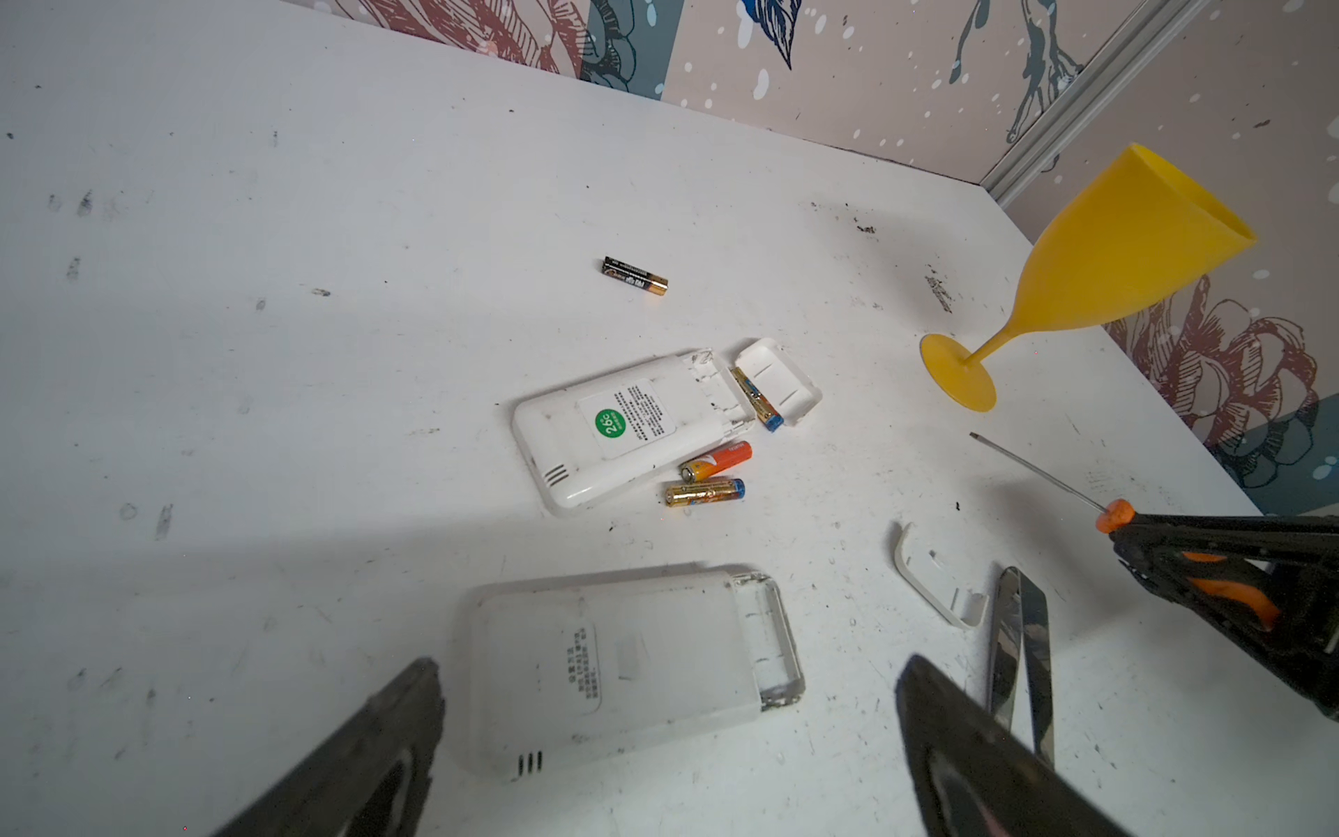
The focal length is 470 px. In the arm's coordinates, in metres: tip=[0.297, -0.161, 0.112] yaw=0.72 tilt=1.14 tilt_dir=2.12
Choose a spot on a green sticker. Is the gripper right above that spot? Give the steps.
Green sticker: pixel (616, 426)
Spot straight below the gripper: (569, 725)
Gap right in the picture ≈ 0.007 m
Gap up in the picture ≈ 0.113 m
Picture right, in the arm's axes = (cos(yaw), sin(yaw)) = (cos(0.72), sin(0.72)) = (0.752, 0.659)
Picture up, in the arm's axes = (-sin(yaw), cos(yaw)) = (-0.659, 0.752)
Move = gap right · picture right + gap up · picture up = 0.007 · (0.752, 0.659) + 0.113 · (-0.659, 0.752) = (-0.069, 0.090) m
Goal = tip + move = (0.297, -0.161) + (-0.069, 0.090) = (0.228, -0.071) m
Length of the move = √((-0.069)² + 0.090²) = 0.113 m
Lined up (within 0.02 m)? 0.113 ≥ 0.02, so no
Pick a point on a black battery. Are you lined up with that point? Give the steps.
Black battery: pixel (635, 276)
Spot straight below the gripper: (569, 725)
Gap right in the picture ≈ 0.015 m
Gap up in the picture ≈ 0.228 m
Picture right, in the arm's axes = (cos(yaw), sin(yaw)) = (cos(0.72), sin(0.72)) = (0.752, 0.659)
Picture up, in the arm's axes = (-sin(yaw), cos(yaw)) = (-0.659, 0.752)
Move = gap right · picture right + gap up · picture up = 0.015 · (0.752, 0.659) + 0.228 · (-0.659, 0.752) = (-0.139, 0.181) m
Goal = tip + move = (0.297, -0.161) + (-0.139, 0.181) = (0.158, 0.020) m
Length of the move = √((-0.139)² + 0.181²) = 0.228 m
Lined up (within 0.02 m)? 0.228 ≥ 0.02, so no
